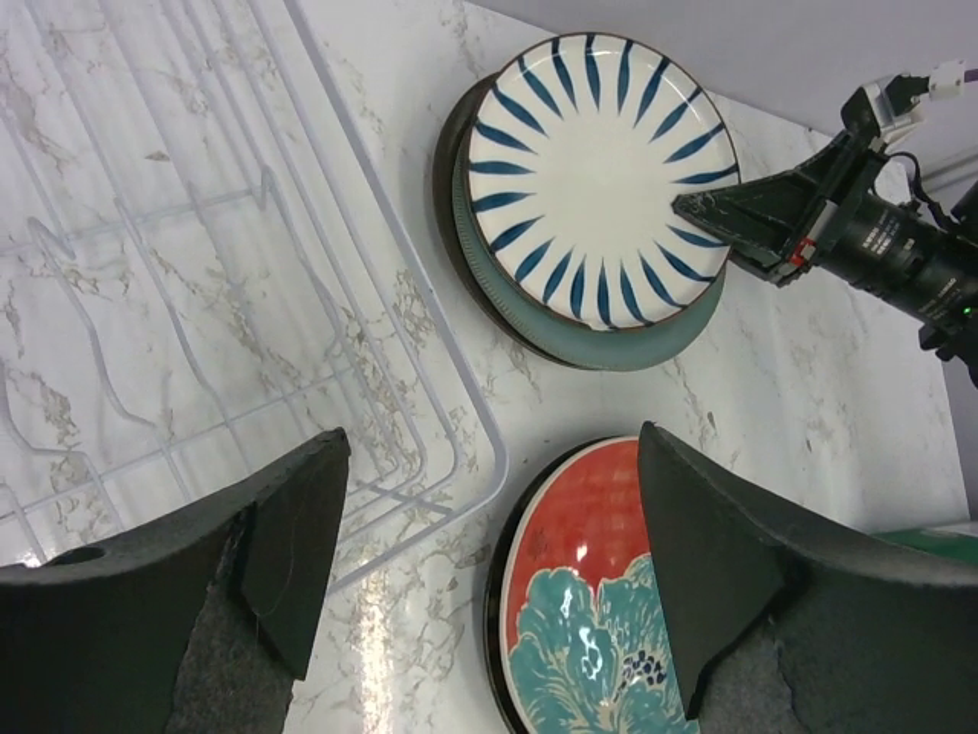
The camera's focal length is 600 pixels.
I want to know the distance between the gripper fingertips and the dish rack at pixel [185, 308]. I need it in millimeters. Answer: 242
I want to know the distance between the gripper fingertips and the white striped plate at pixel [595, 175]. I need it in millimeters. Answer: 317
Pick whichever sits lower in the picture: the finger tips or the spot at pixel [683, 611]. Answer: the spot at pixel [683, 611]
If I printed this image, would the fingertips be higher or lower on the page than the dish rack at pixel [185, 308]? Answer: lower
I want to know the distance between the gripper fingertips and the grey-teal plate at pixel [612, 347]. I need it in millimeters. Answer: 271
